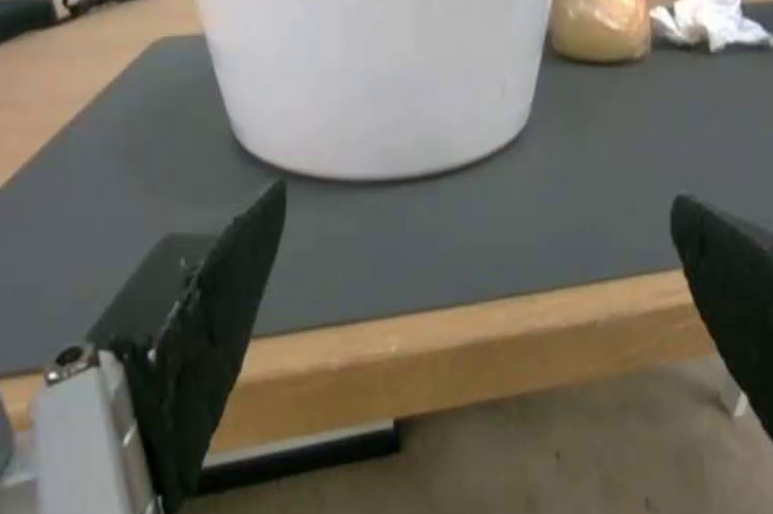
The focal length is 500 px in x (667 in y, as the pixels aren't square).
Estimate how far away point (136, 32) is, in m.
0.511
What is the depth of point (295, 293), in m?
0.192
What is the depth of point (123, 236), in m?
0.216
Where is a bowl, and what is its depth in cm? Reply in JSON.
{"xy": [377, 34], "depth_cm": 21.0}
